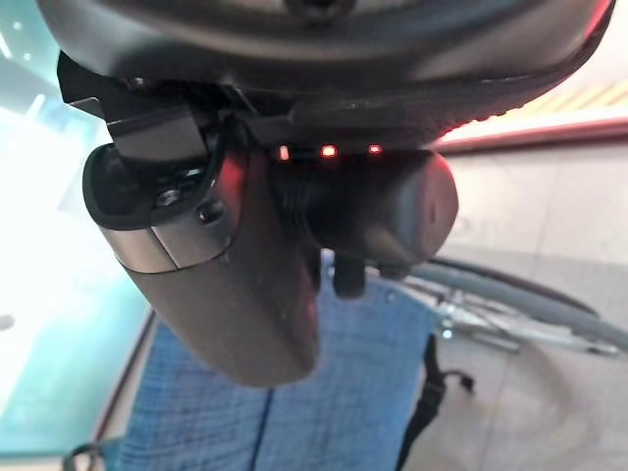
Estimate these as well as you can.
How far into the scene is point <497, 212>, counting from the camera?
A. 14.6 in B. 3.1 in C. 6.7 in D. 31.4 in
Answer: D. 31.4 in
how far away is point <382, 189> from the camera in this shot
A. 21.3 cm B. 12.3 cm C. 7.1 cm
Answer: C. 7.1 cm
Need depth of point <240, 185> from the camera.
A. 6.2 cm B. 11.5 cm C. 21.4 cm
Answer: A. 6.2 cm
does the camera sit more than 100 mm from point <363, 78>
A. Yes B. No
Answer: B. No
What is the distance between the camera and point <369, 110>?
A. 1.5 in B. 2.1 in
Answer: B. 2.1 in
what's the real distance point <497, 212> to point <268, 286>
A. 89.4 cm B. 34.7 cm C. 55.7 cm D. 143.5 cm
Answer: A. 89.4 cm
